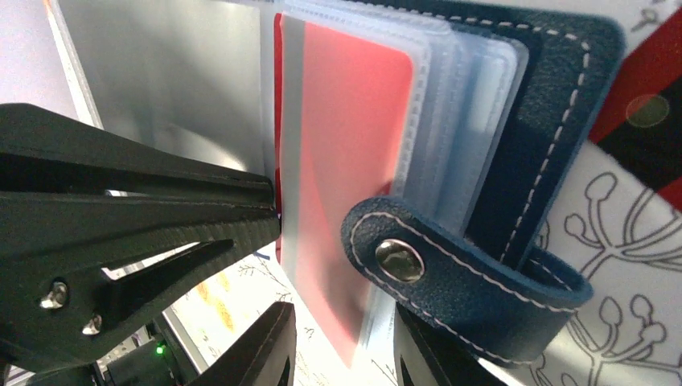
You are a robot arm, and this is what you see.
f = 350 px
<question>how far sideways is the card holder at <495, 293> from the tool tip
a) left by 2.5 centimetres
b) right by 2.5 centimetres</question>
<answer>b</answer>
